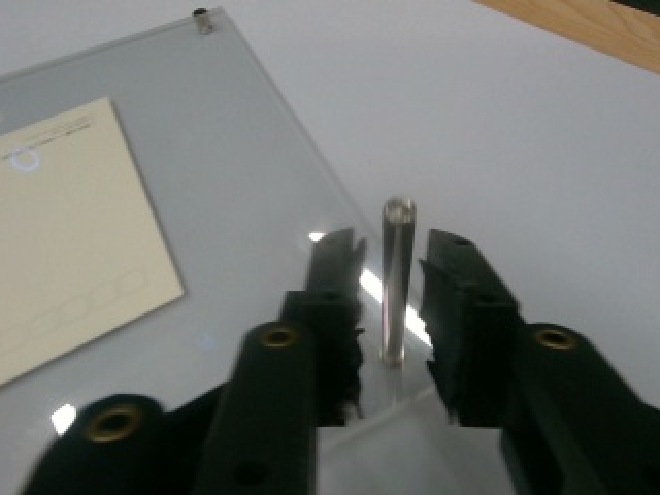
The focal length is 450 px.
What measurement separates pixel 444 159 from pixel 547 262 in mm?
59

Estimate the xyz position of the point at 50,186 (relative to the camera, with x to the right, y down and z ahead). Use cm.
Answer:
(-11.9, -2.6, 19.5)

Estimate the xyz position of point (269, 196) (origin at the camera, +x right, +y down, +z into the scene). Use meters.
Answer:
(-0.024, -0.020, 0.179)

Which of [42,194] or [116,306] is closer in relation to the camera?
[116,306]

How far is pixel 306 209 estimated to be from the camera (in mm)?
173

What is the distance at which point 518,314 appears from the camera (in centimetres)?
7.2

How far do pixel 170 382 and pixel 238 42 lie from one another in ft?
0.630

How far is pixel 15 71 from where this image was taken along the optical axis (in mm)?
259

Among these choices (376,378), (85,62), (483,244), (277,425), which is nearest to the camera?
(277,425)

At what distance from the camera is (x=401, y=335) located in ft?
0.364

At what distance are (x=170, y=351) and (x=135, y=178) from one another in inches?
3.33

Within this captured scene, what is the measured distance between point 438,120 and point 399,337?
0.390 feet

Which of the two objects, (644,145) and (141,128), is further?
(141,128)

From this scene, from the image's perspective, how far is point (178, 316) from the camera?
151 mm

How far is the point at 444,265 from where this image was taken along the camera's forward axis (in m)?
0.087

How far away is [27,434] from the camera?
13.4 centimetres

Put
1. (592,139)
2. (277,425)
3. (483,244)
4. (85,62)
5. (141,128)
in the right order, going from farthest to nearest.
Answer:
(85,62)
(141,128)
(592,139)
(483,244)
(277,425)

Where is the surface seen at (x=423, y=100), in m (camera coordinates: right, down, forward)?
(0.043, -0.068, 0.204)

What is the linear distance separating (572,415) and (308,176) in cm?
14.4

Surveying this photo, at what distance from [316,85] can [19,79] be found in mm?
168

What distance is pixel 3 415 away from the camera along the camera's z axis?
5.43 inches

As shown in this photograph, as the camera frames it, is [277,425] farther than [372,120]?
No

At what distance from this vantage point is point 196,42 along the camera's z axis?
0.256m
